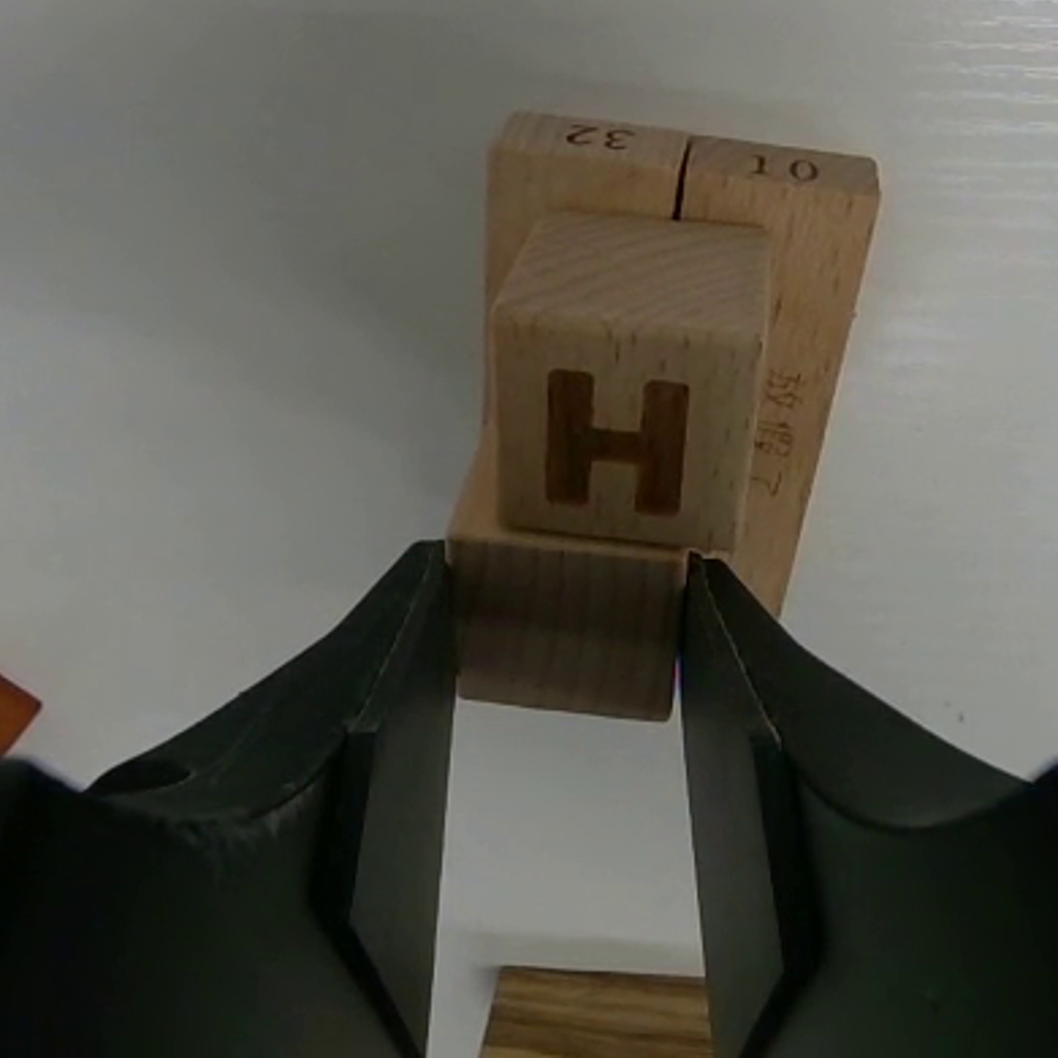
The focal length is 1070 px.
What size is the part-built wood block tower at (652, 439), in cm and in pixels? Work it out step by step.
True span ≈ 7.6 cm
Edge pixels: (620, 714), (689, 137)
Apparent span = √((689 - 620)² + (714 - 137)²) = 581 px
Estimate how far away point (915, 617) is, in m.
0.182
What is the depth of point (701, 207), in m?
0.136
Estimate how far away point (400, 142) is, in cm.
15.2
